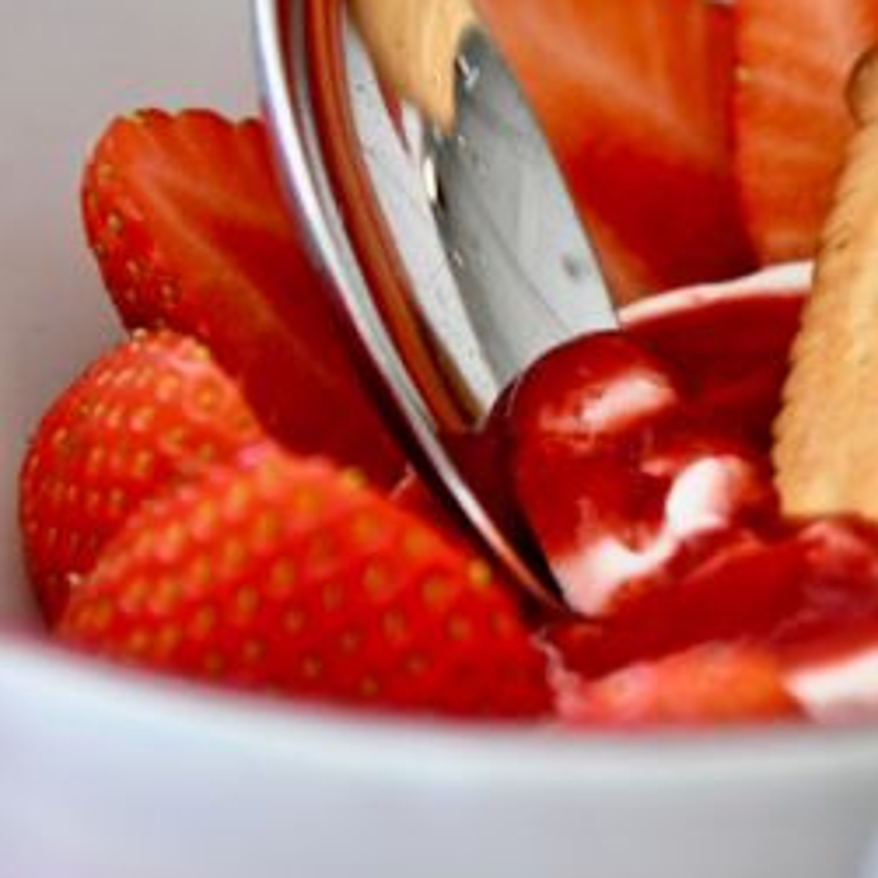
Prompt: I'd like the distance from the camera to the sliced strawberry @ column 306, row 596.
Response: It's 29.5 cm away.

